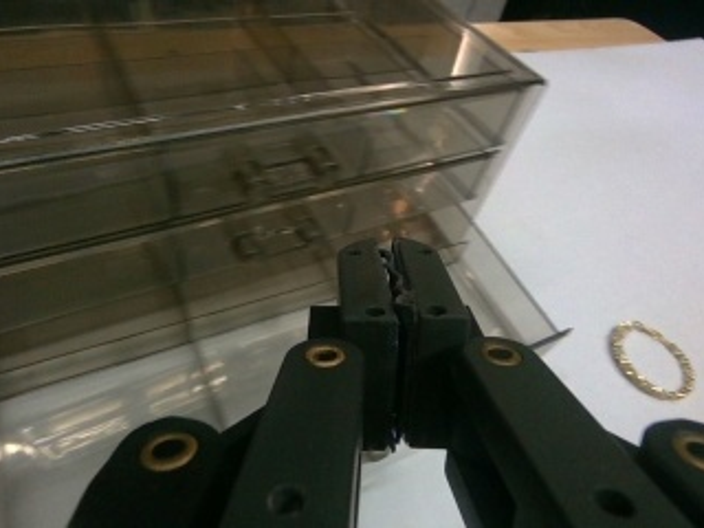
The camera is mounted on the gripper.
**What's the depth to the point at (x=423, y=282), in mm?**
Depth: 91 mm.

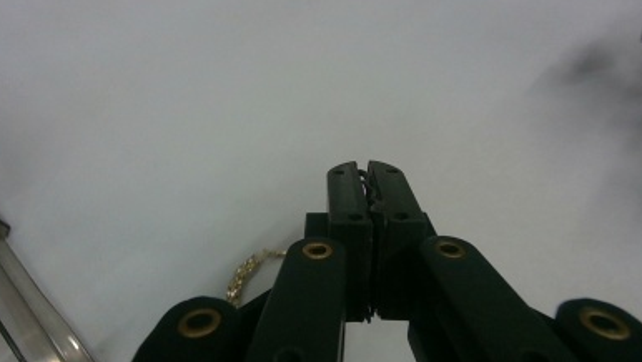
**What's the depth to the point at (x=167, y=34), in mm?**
Depth: 229 mm.

